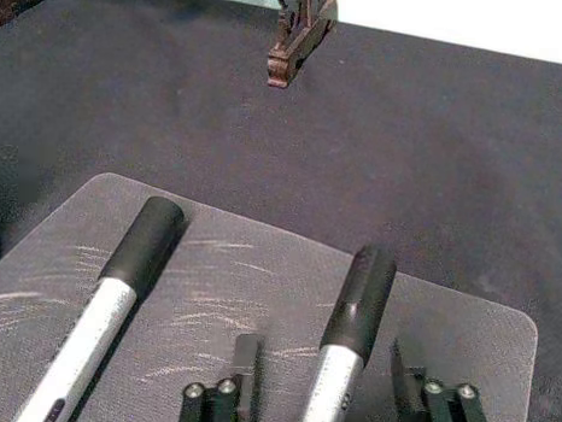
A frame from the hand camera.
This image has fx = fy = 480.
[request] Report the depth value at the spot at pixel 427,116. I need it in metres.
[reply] 0.283
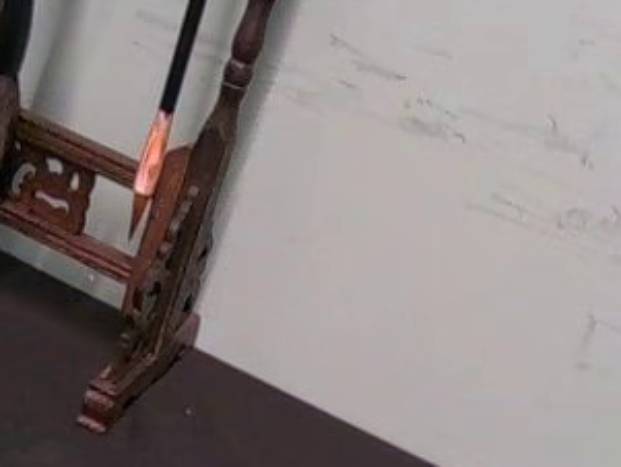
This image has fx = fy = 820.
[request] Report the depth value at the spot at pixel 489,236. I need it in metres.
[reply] 0.388
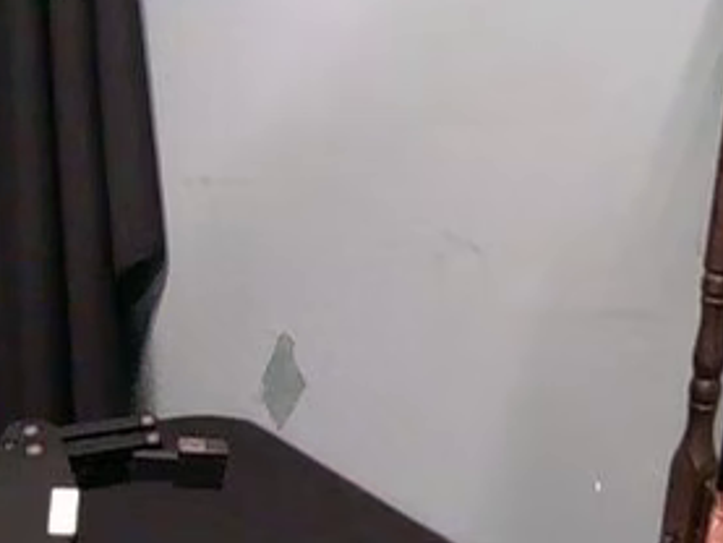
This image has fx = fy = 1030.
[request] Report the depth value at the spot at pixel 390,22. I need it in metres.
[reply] 0.649
